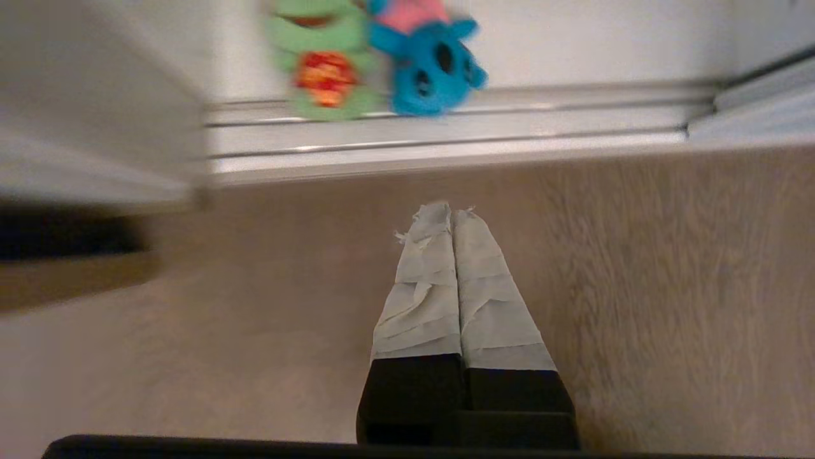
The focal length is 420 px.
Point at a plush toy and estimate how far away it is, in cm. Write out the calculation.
Pixel: (318, 27)
Edge pixels: (276, 61), (372, 56)
Size in pixels = sqrt((372 - 276)^2 + (61 - 56)^2) = 96 px
Actual size ≈ 11.5 cm
Distance = focal length * actual size / size in pixels = 420 * 11.5 / 96 = 50.3 cm
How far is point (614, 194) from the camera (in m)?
0.689
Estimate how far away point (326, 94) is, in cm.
48.9
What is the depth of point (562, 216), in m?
0.677
